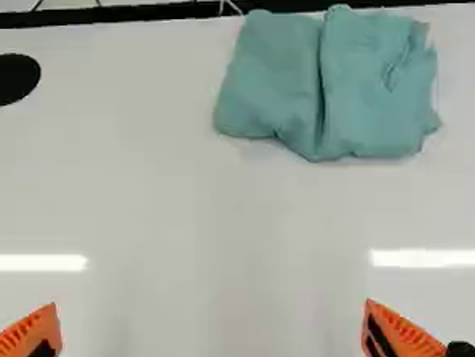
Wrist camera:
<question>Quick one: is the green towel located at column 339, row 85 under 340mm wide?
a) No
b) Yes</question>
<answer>b) Yes</answer>
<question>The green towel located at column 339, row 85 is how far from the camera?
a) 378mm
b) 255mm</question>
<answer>a) 378mm</answer>
